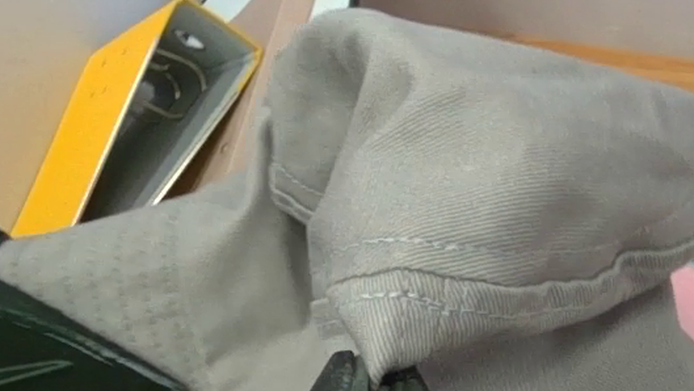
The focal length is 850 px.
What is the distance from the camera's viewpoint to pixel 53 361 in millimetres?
232

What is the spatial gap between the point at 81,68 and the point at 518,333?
795 mm

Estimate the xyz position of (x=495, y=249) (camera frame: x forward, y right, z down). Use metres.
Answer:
(0.143, 0.025, 0.009)

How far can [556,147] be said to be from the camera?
152 mm

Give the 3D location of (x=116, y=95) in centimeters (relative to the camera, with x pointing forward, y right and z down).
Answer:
(62.5, -16.5, -7.1)

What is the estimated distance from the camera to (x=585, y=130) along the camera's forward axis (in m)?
0.158

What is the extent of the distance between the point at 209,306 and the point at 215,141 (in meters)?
0.393

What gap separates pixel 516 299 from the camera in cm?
14.5

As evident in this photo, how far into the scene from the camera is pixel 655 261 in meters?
0.165

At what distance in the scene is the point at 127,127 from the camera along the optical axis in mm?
627

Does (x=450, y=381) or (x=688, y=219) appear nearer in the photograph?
(x=450, y=381)

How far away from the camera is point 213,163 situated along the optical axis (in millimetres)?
599

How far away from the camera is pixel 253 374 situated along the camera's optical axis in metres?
0.232

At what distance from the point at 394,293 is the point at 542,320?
31 mm

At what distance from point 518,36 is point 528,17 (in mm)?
24

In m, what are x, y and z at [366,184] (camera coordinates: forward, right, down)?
(0.156, 0.004, -0.002)

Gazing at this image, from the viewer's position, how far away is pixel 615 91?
0.561 ft

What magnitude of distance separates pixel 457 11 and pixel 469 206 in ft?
2.366

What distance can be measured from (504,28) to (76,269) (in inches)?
25.22
